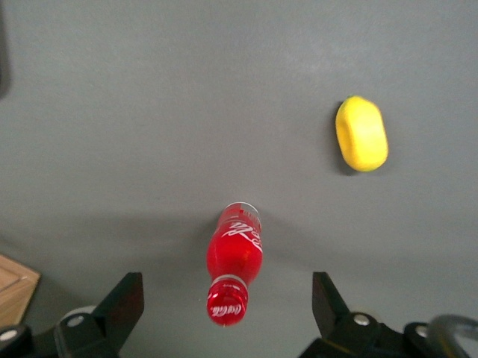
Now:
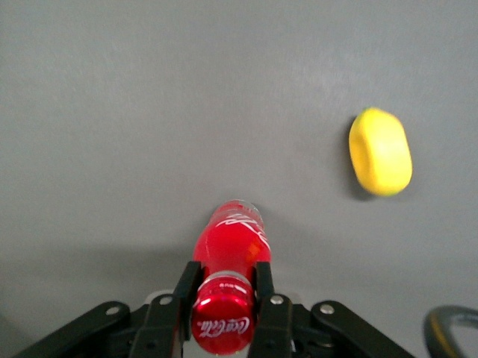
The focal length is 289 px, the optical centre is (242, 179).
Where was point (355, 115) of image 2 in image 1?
[341, 101]
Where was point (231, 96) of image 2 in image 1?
[232, 87]
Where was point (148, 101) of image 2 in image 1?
[158, 93]
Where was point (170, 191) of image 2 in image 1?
[182, 172]
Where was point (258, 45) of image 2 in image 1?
[254, 38]
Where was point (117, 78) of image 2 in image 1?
[129, 74]
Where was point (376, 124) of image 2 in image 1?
[358, 111]
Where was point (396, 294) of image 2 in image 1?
[375, 251]
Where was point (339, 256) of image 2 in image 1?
[328, 222]
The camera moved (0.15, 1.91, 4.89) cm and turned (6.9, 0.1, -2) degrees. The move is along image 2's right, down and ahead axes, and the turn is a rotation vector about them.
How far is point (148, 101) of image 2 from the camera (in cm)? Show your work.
Same point in image 1: (158, 93)
Lens distortion: small
With the camera's turn undone = (158, 93) rotated by (-6.9, -0.1, 2) degrees = (162, 127)
Parallax in y = 127 − 101 = 26 px
Pixels from centre = 127 − 179 = -52 px
Depth = (focal length × move down − pixels from centre × move ahead) / parallax = (289 × 1.91 − (-52) × 4.89) / 26 = (551.99 − (-254.28)) / 26 = 806.27 / 26 = 31.0 cm
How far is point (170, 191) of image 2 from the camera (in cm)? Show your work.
Same point in image 1: (182, 172)
Lens distortion: small
With the camera's turn undone = (182, 172) rotated by (-6.9, -0.1, 2) degrees = (181, 205)
Parallax in y = 205 − 191 = 14 px
Pixels from centre = 205 − 179 = 26 px
Depth = (focal length × move down − pixels from centre × move ahead) / parallax = (289 × 1.91 − 26 × 4.89) / 14 = (551.99 − 127.14) / 14 = 424.85 / 14 = 30.3 cm
